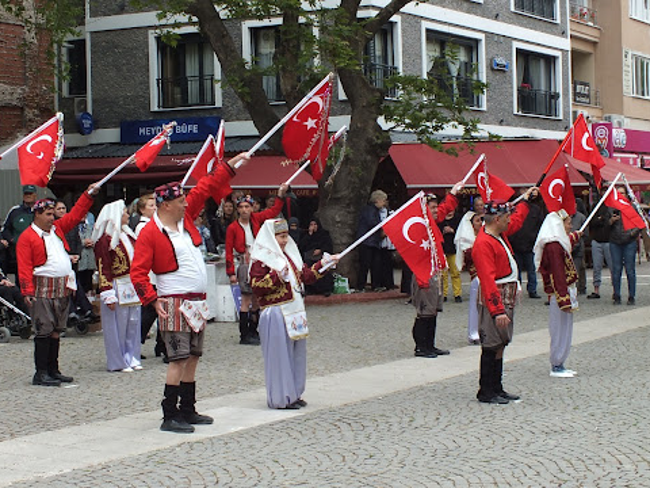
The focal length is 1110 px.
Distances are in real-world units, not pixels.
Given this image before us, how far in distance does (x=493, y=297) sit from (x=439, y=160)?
1750 centimetres

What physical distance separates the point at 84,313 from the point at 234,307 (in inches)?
103

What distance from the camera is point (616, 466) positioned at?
7.28 metres

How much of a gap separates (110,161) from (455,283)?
12.8m

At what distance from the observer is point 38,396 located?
1050 centimetres

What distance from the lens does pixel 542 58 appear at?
35.9 metres

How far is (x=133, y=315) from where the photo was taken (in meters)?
12.4

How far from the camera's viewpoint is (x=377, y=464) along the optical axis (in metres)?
7.43

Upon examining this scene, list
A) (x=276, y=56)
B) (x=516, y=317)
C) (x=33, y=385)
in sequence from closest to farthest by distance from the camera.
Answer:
(x=33, y=385)
(x=516, y=317)
(x=276, y=56)

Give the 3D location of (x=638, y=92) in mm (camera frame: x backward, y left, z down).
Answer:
(-42196, -11816, -5695)

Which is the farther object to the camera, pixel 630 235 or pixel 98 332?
pixel 630 235

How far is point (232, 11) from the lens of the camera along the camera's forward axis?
19.6 meters

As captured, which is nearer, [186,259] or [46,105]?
[186,259]

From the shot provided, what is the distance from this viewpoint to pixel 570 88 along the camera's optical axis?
37409 millimetres

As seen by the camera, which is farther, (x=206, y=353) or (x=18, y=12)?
(x=18, y=12)

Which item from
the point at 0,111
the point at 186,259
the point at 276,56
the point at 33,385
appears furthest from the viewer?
the point at 0,111

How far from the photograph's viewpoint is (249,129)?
29.4m

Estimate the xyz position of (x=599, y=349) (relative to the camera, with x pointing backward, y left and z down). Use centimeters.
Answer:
(-1365, -335, 128)

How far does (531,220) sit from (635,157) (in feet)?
62.3

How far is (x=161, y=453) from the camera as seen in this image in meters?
7.85

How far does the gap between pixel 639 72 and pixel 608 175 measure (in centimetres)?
1465

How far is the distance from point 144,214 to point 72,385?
200 centimetres

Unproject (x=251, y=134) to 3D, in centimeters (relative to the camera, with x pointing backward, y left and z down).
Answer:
(-2937, 196, -290)
